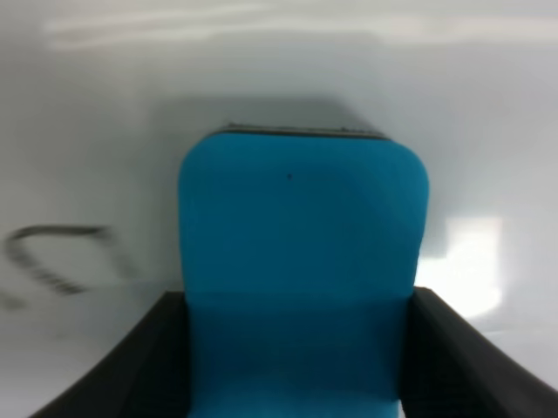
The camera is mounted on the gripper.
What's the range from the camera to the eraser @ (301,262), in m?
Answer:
Approximately 0.113 meters.
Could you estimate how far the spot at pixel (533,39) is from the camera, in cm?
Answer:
That's 12.1 centimeters.
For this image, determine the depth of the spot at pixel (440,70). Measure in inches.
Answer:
Roughly 4.8 inches from the viewpoint.
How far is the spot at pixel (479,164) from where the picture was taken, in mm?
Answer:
Somewhere near 128 millimeters.
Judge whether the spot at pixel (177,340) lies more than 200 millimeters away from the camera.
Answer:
No
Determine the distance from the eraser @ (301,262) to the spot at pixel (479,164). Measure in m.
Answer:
Somewhere around 0.051 meters.
